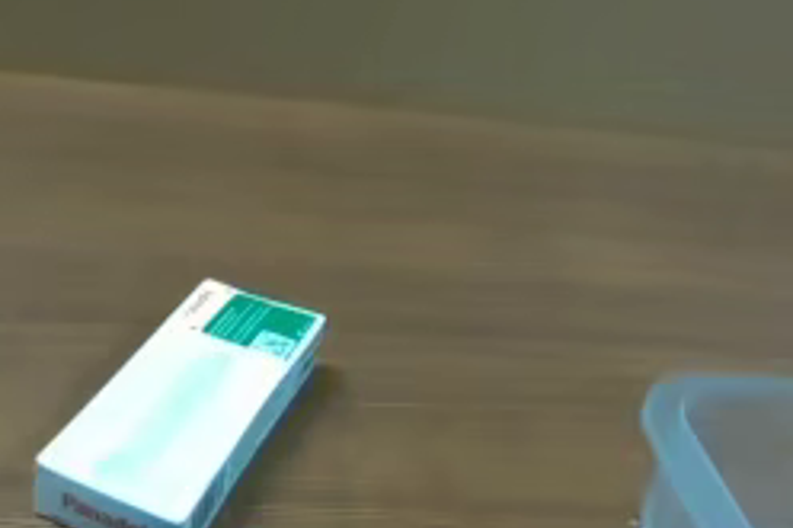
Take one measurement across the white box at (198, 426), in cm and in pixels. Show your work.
Actual span ~ 5.0 cm
Edge pixels: (120, 374), (248, 459)
Span in pixels = sqrt((248 - 120)**2 + (459 - 374)**2) = 154 px
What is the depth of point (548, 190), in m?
0.563
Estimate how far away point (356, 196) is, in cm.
52.9
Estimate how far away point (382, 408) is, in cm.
38.5
